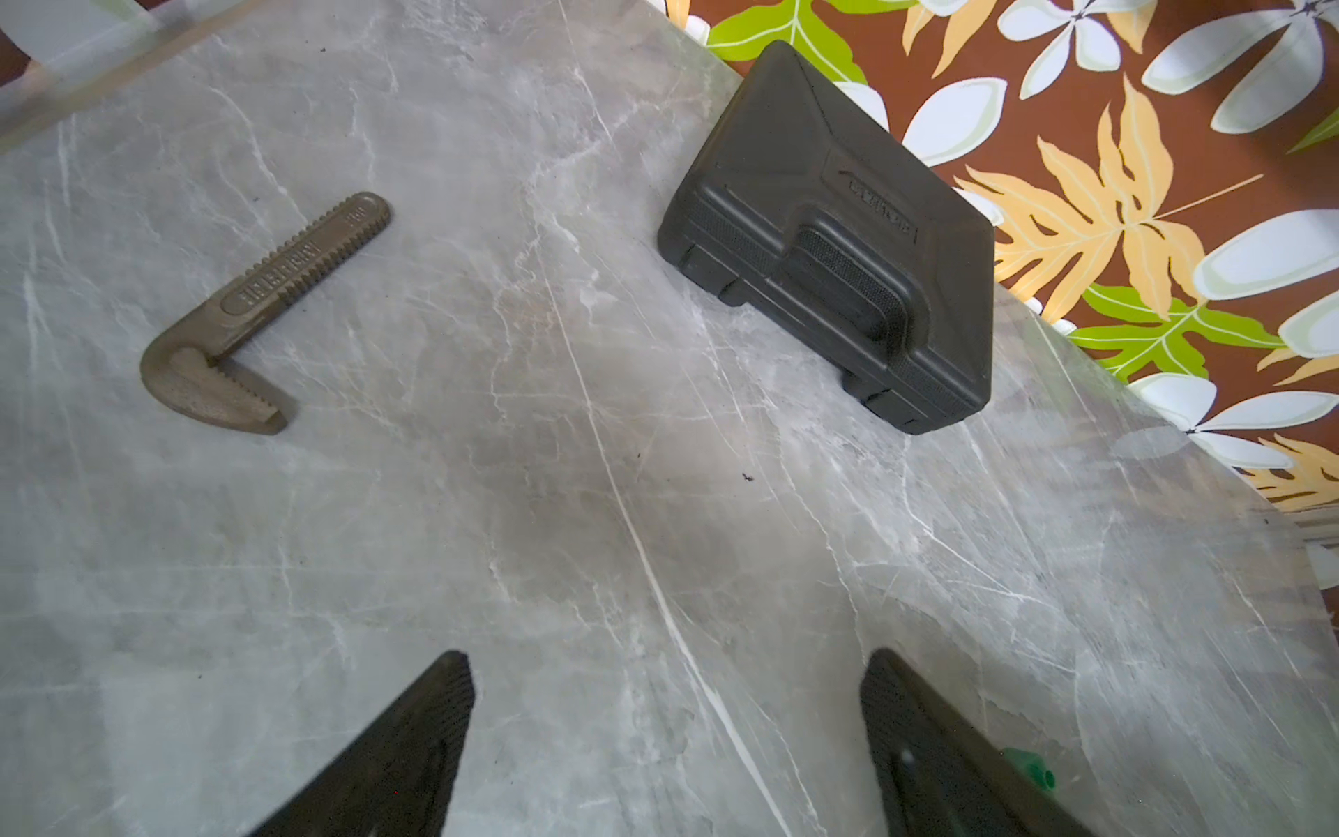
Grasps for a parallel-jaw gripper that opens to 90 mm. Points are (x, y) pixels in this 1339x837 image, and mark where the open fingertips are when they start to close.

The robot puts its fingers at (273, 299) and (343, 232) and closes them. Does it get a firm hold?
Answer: No

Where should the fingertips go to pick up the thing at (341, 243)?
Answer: [[211, 269], [335, 310]]

